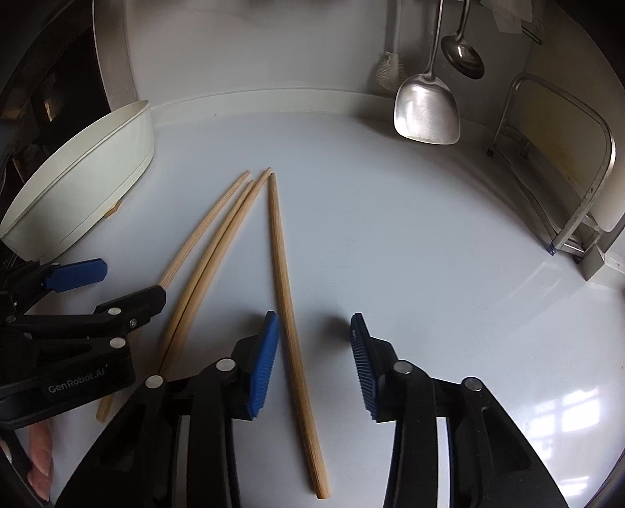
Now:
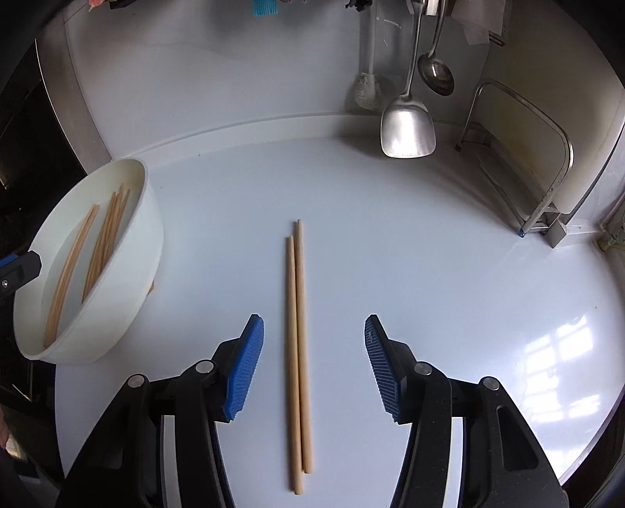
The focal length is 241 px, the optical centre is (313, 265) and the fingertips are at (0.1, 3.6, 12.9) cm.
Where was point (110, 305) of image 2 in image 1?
[66, 204]
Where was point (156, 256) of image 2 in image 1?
[129, 179]
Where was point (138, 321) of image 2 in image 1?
[89, 235]
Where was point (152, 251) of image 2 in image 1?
[126, 171]
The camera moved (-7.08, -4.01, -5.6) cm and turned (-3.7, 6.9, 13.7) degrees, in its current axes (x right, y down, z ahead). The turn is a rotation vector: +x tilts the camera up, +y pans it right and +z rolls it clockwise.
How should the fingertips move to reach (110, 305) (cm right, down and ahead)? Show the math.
Same point in image 1: (66, 204)
Lens distortion: too large to triangulate
Estimated depth ≈ 14.7 cm
Right of the camera ≈ -17.2 cm
Down from the camera ≈ 3.4 cm
From the fingertips = (right, down, depth) − fingertips = (-17.2, 3.4, 14.7) − (0.1, 3.6, 12.9) = (-17.3, -0.2, 1.8) cm
If I closed now, would that point be between the fingertips? no
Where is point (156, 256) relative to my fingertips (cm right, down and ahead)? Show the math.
Same point in image 1: (129, 179)
Lens distortion: too large to triangulate
Estimated depth ≈ 21.2 cm
Right of the camera ≈ -16.4 cm
Down from the camera ≈ -0.9 cm
From the fingertips = (right, down, depth) − fingertips = (-16.4, -0.9, 21.2) − (0.1, 3.6, 12.9) = (-16.5, -4.5, 8.3) cm
If I closed now, would that point be between the fingertips? no
